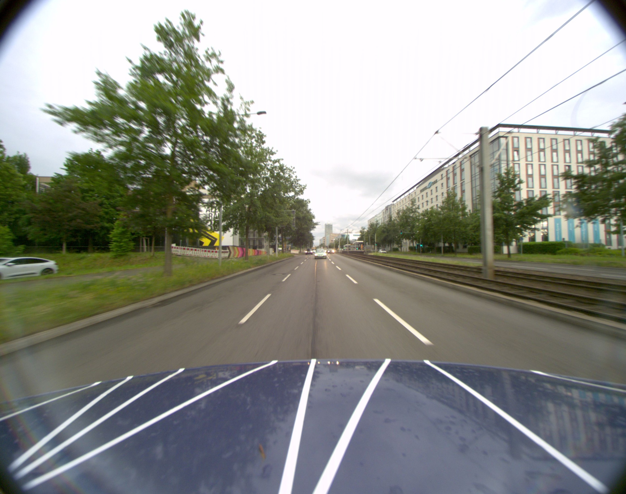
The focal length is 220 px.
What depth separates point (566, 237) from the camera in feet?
145

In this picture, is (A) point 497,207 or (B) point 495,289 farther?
(A) point 497,207

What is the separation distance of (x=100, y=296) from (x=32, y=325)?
72.6 inches

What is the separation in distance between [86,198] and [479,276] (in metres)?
34.8

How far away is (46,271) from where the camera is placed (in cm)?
1583

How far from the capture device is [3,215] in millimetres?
24349

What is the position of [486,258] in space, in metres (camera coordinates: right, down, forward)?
(8.35, 0.43, 10.68)

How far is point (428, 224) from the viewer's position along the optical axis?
46.1 metres

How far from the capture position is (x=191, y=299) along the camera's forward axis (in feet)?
25.1

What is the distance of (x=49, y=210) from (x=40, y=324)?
2390cm

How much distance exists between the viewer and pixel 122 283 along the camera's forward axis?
7.53 metres

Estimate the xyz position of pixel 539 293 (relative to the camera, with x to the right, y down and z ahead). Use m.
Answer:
(7.35, 1.43, 7.19)

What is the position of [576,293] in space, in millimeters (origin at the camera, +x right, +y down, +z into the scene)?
(8960, 1511, 7506)

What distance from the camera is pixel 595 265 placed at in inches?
725

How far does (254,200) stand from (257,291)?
12.1 m

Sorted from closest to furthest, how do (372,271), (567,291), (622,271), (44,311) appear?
(44,311) < (567,291) < (372,271) < (622,271)

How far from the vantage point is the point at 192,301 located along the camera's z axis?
743 cm

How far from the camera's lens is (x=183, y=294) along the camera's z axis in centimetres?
809

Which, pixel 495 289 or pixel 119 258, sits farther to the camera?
pixel 119 258

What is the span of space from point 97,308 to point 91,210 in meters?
22.1

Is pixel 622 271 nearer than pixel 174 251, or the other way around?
pixel 622 271

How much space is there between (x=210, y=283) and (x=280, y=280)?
3.32 m

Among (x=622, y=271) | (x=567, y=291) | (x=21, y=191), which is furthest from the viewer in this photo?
(x=21, y=191)
